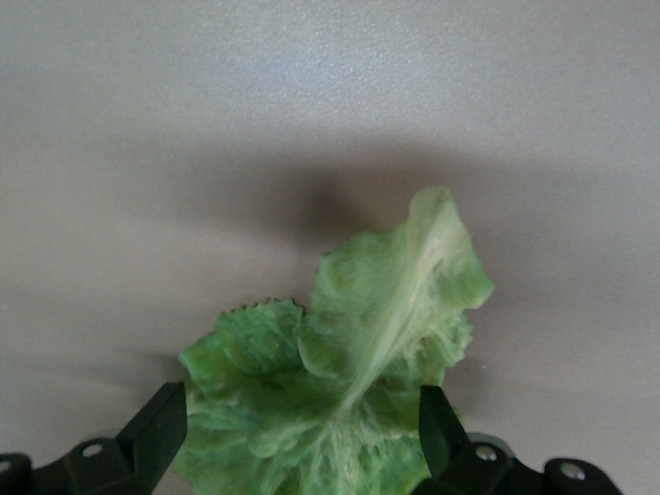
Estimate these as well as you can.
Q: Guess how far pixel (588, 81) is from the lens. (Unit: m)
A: 0.12
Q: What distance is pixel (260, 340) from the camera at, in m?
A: 0.15
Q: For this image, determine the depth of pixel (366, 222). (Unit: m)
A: 0.14
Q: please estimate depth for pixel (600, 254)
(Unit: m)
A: 0.14
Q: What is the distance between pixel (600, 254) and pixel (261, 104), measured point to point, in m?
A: 0.13
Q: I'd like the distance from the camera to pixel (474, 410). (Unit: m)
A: 0.16
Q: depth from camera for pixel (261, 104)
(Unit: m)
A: 0.13
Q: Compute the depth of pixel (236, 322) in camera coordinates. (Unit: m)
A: 0.15
